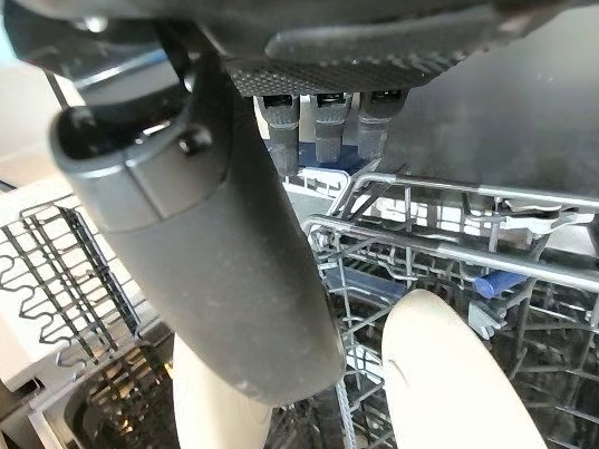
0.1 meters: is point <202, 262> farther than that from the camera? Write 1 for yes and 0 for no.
0
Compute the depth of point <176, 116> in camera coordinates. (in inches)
2.1 inches
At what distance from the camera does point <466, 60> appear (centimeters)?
17.3 centimeters
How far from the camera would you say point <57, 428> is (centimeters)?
40.9 centimeters
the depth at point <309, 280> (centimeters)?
8.3 centimeters
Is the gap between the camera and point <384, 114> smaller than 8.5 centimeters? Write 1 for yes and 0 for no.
0
